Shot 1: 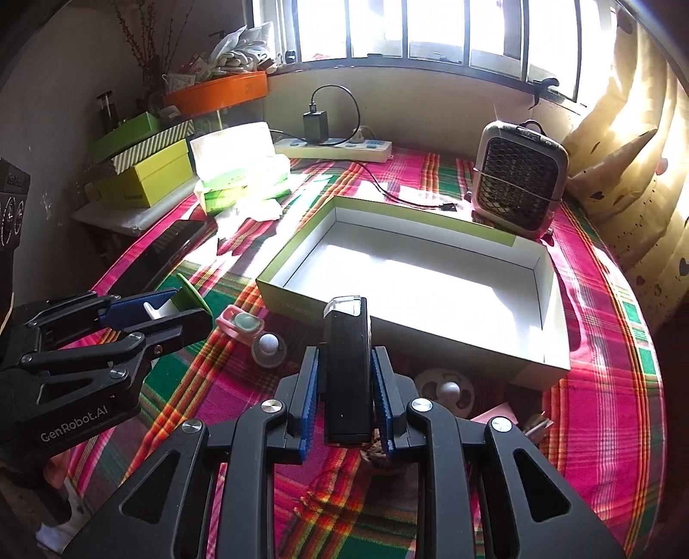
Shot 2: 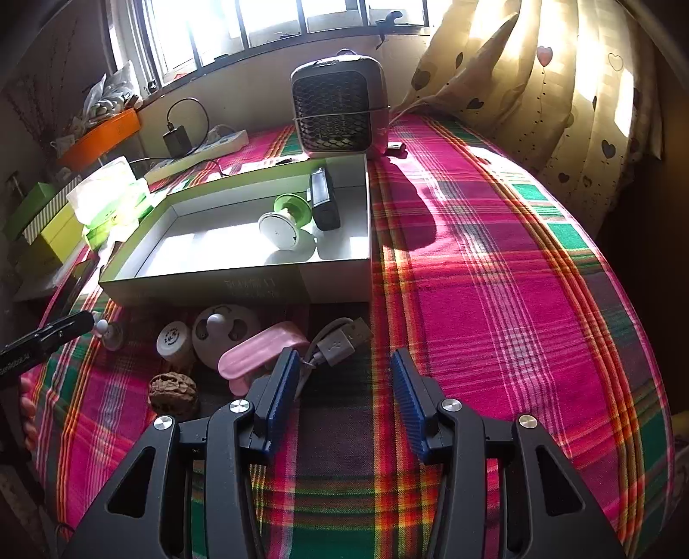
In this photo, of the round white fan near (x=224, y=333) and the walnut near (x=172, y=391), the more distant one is the round white fan.
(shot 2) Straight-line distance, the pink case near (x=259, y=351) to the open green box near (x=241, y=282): 0.047 meters.
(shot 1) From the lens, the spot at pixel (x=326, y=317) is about 0.119 meters away.
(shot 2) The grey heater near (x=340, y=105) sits 0.244 meters from the camera.
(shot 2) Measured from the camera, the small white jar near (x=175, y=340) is 0.139 meters away.
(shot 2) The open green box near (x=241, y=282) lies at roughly 0.149 meters from the camera.
